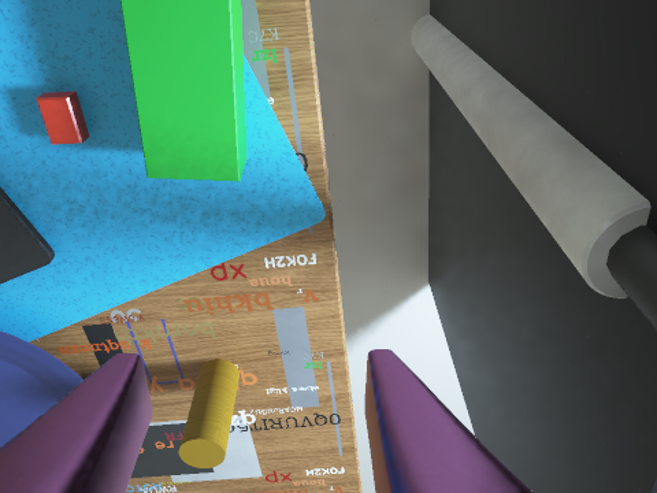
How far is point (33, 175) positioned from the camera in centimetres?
38.1

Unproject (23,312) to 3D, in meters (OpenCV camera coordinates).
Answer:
(-0.264, 0.058, 0.449)

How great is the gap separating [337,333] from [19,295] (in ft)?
0.897

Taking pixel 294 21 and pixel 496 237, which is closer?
pixel 294 21

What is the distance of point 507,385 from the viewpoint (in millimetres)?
798

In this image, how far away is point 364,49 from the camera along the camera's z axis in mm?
1178

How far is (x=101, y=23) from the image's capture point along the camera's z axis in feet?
1.073

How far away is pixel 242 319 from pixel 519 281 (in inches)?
15.97

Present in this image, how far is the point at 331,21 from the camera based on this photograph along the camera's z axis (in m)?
1.145

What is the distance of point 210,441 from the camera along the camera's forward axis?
409 millimetres

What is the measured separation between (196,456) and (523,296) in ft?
1.509

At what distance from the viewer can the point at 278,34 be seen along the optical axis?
1.093 ft

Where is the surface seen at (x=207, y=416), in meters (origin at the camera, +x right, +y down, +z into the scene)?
(-0.099, 0.140, 0.426)

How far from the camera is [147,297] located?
0.444m

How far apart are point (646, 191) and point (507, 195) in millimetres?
331

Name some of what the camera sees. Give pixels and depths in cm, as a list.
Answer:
- block (188, 86): 30.6 cm
- cylinder (210, 415): 42.8 cm

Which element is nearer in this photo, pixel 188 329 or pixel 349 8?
pixel 188 329
